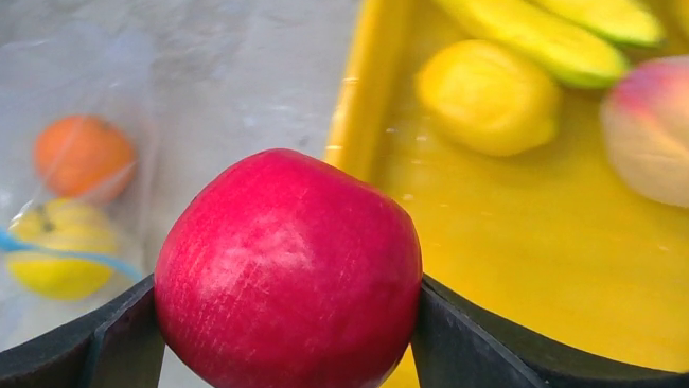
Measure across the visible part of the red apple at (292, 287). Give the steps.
Physical size ≈ 6.6 cm
Edges: (177, 220), (403, 352)
Size in pixels = √((403 - 177)² + (352 - 220)²) = 262 px
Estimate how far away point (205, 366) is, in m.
0.11
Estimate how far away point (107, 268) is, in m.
0.35
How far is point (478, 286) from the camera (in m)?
0.30
